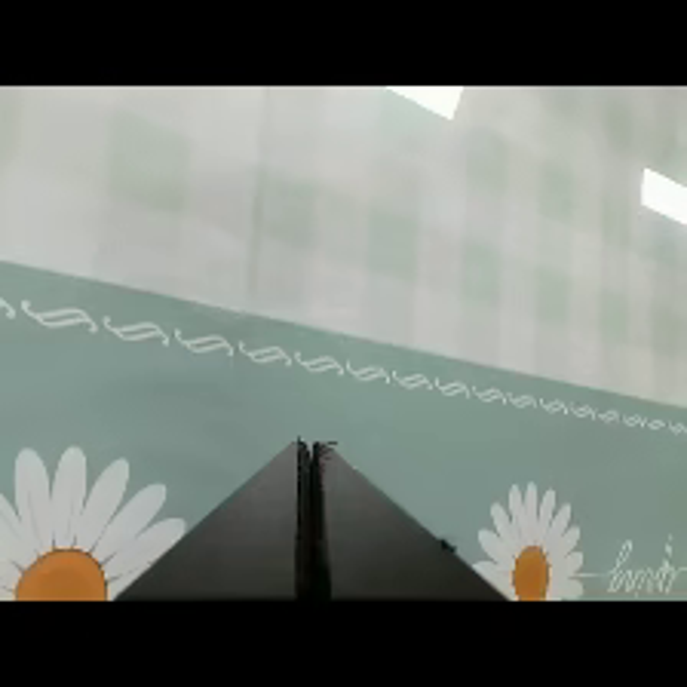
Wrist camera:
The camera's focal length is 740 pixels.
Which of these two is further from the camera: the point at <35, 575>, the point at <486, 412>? point at <486, 412>
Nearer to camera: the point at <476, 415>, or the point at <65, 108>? point at <65, 108>
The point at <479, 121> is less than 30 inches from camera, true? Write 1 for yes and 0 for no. 1
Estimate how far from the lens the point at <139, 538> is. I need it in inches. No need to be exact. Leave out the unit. 13
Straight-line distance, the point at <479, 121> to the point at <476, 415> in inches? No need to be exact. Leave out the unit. 8
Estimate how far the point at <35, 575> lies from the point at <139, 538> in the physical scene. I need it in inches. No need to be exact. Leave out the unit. 2
